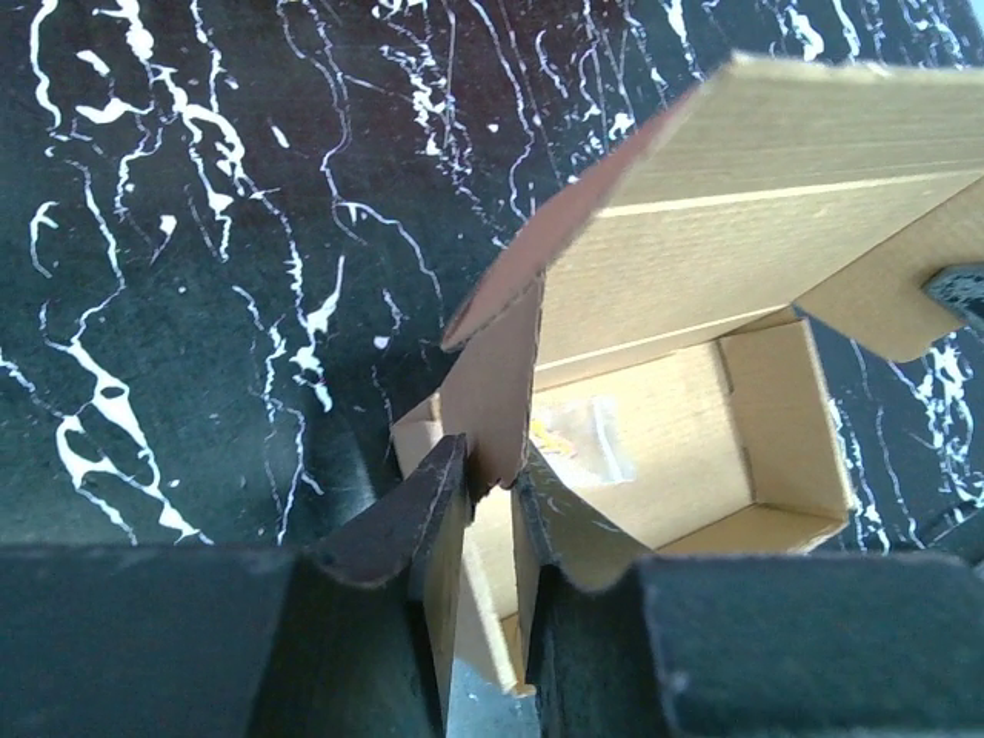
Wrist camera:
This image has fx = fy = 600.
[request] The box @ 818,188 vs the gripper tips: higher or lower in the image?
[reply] Higher.
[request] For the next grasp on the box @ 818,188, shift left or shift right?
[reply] right
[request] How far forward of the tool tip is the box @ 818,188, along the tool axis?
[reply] 4.7cm.
